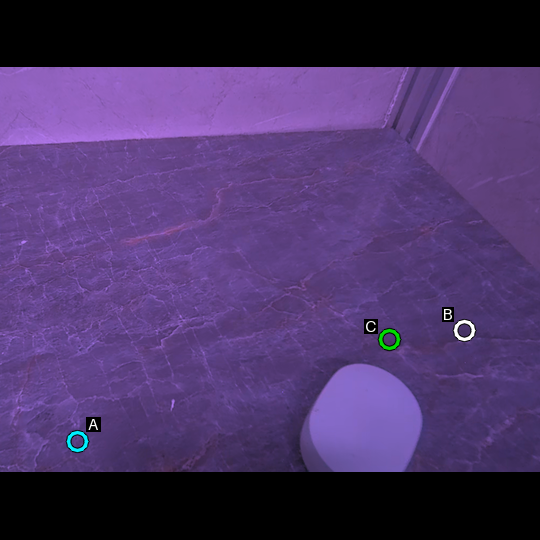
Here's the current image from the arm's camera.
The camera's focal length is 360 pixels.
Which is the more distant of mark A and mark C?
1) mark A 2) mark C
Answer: 2) mark C
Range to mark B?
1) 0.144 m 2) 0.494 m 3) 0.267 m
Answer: 3) 0.267 m
